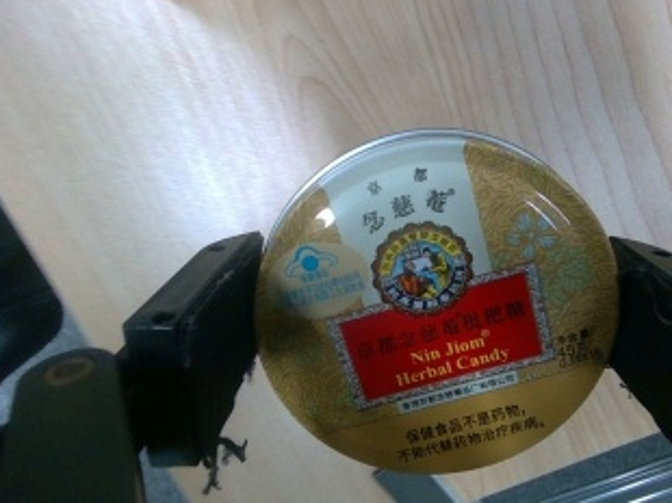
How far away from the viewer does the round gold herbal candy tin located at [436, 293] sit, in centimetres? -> approx. 8.4 cm
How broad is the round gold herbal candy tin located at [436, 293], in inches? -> approx. 2.6 in
